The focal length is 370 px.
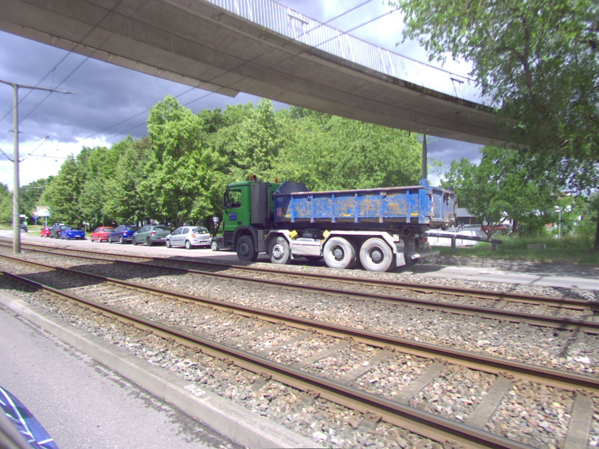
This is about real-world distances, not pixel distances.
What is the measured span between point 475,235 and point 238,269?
33.6ft

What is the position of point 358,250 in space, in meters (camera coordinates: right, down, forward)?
(1.87, 0.78, 11.61)

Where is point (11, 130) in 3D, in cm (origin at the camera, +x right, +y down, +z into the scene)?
(-1737, -554, 2306)

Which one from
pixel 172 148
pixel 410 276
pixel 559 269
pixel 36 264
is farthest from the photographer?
pixel 172 148

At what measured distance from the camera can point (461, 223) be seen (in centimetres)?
1082

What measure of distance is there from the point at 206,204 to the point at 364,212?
21.5 metres

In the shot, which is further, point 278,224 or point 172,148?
point 172,148

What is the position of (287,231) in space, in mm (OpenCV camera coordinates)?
(-424, 241, 13442)

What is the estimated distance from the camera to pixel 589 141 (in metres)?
12.6

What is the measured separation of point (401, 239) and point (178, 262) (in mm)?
9002

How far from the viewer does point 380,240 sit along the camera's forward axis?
38.1 ft

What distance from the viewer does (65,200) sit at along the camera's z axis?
53005 millimetres

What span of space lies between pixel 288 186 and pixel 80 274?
7887 millimetres

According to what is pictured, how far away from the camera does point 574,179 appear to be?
13.3 metres

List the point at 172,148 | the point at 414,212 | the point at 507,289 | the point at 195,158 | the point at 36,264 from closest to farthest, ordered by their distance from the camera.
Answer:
the point at 507,289 < the point at 414,212 < the point at 36,264 < the point at 172,148 < the point at 195,158

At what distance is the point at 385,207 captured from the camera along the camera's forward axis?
35.6 feet

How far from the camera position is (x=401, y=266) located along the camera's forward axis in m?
10.5

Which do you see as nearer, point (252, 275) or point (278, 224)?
point (252, 275)

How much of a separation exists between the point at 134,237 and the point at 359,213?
77.8ft

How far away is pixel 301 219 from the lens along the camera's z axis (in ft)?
42.2

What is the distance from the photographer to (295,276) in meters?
10.5

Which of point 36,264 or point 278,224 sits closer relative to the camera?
point 278,224

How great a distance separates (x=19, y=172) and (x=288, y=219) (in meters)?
18.7
